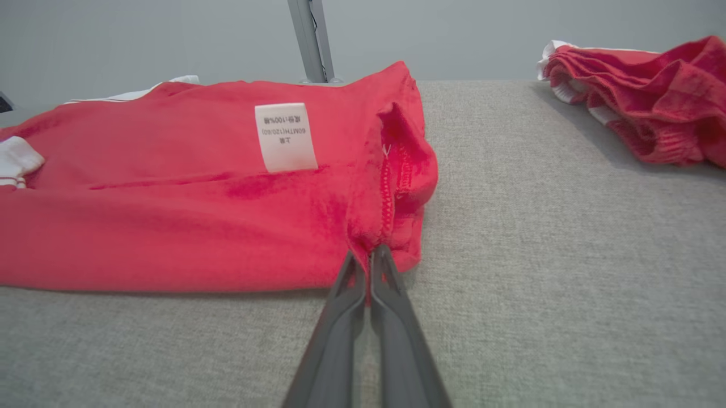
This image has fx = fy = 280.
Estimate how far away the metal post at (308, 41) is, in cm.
59.6
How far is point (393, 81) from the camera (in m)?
0.236
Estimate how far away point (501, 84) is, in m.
0.268
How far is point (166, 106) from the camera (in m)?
0.251
